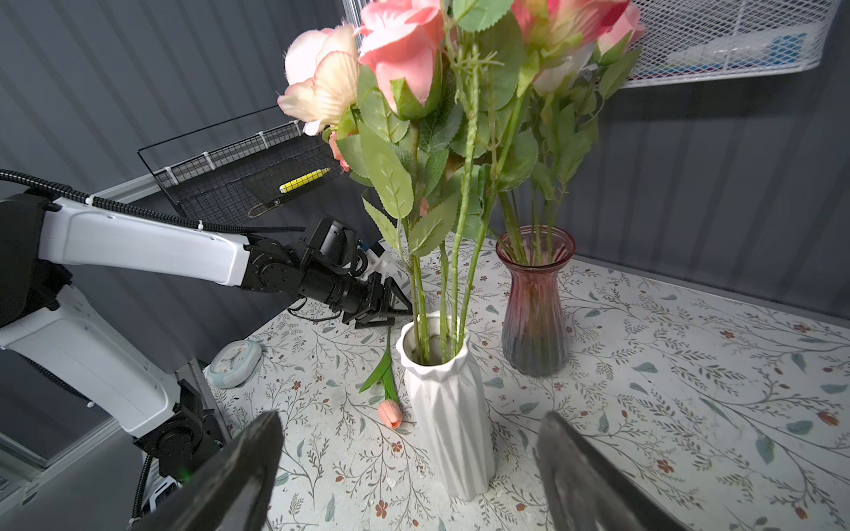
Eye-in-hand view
Input: Seen in this image, does the white ribbed vase lie right or left of the gripper?
Output: right
Input: The white ribbed vase is fixed in place. Closer to the camera or farther from it: which way does the pink rose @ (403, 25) have to go to reach it?
Output: farther
Input: Considering only down and up in the image, which one brings the gripper closer to the pink rose?
Output: up
Input: Using the white ribbed vase as the origin, is the pink rose up or down along the image's vertical axis?
Output: up
